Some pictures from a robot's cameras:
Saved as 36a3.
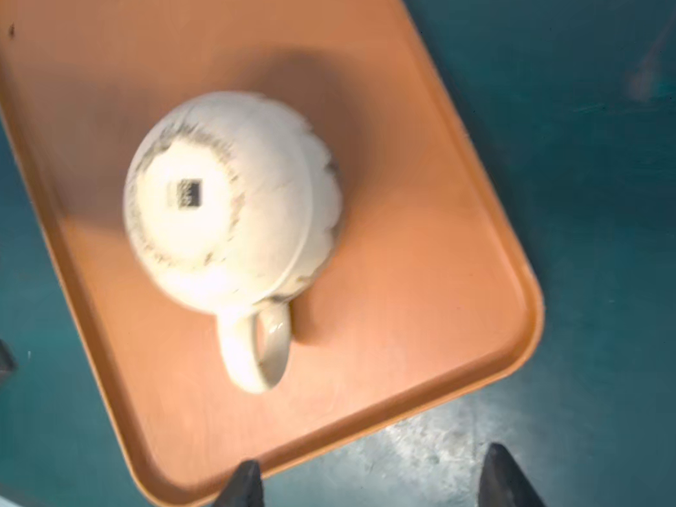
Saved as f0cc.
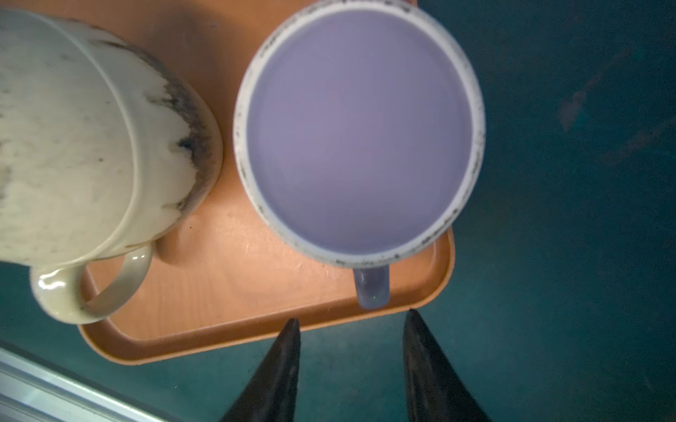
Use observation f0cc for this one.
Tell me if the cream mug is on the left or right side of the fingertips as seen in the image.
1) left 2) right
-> 1)
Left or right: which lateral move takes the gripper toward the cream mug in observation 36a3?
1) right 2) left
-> 2)
